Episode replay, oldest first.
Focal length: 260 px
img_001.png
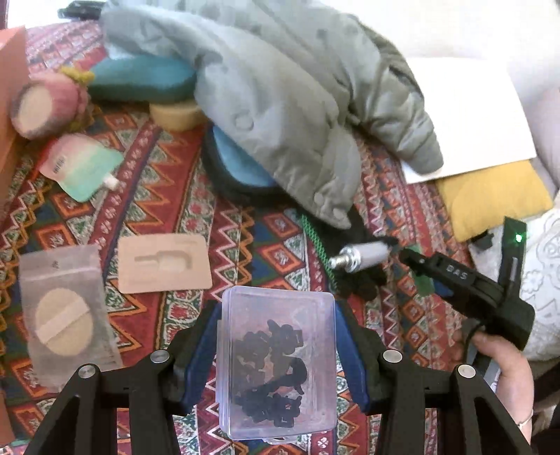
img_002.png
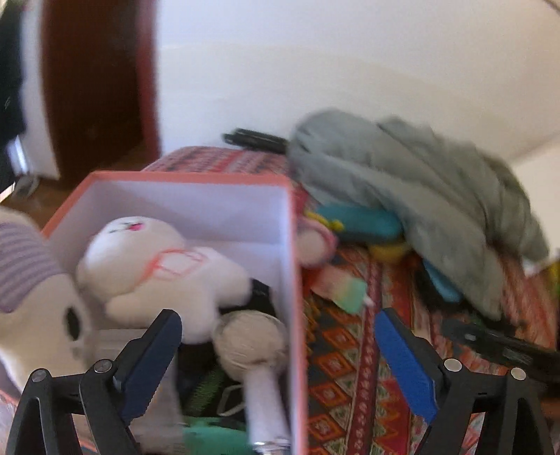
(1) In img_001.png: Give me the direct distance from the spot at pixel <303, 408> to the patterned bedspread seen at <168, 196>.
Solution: Approx. 209 millimetres
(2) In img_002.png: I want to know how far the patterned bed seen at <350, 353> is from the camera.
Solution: Approx. 288 millimetres
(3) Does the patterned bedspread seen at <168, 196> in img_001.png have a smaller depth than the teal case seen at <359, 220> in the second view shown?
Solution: Yes
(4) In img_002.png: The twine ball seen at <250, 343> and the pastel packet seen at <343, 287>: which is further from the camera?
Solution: The pastel packet
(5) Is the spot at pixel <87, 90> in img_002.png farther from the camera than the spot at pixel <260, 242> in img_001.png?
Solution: Yes
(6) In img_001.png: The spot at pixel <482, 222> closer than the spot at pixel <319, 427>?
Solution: No
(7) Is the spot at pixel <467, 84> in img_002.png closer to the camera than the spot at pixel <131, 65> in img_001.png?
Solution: No
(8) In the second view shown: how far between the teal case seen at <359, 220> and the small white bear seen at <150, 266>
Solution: Approx. 327 millimetres
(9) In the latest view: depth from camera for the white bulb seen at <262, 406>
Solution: Approx. 165 millimetres
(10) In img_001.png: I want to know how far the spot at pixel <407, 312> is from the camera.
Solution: Approx. 314 millimetres
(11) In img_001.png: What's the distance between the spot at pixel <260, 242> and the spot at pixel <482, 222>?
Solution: Approx. 543 millimetres
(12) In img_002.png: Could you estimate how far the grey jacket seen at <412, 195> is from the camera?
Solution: Approx. 382 millimetres
